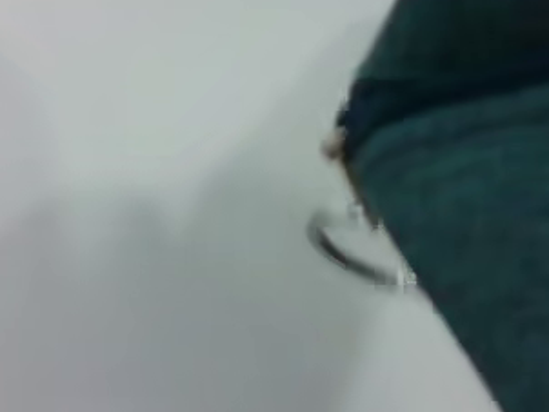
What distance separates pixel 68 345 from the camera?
12.81 inches

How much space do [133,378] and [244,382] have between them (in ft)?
0.11

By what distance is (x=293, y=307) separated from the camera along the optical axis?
310mm

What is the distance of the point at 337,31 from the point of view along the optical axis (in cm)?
35.2

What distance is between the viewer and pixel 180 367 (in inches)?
12.25

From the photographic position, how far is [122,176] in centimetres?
34.8

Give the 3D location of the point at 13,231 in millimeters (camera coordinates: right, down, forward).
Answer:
(-82, 8, 350)

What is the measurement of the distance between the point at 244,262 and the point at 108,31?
4.21 inches

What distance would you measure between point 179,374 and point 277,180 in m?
0.07

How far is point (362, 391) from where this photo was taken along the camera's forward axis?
0.959 ft

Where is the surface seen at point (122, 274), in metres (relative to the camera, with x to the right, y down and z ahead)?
(-0.046, 0.021, 0.331)

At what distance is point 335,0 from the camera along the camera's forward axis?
358 millimetres

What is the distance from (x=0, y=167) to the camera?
0.36 meters

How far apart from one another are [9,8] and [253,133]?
0.11 meters

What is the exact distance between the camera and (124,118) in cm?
35.9

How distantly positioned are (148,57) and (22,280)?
0.09 meters

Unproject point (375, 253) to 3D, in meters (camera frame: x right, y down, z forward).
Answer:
(0.029, 0.013, 0.311)

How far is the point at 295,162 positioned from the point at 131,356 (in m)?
0.07
